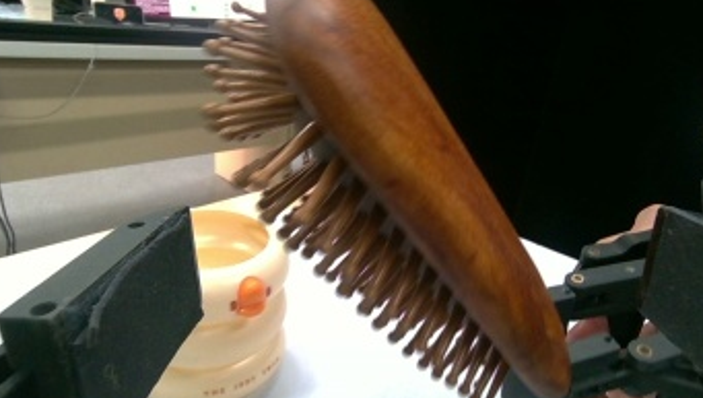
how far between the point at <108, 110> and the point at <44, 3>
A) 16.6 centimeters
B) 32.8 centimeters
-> B
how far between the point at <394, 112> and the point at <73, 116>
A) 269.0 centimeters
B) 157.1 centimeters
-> B
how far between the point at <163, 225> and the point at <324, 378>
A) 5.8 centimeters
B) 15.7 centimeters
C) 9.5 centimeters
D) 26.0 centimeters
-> D
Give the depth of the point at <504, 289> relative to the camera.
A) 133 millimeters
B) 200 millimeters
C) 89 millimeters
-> C
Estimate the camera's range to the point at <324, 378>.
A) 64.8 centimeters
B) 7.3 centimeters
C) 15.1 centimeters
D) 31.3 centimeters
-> D
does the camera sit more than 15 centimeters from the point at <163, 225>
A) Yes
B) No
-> B
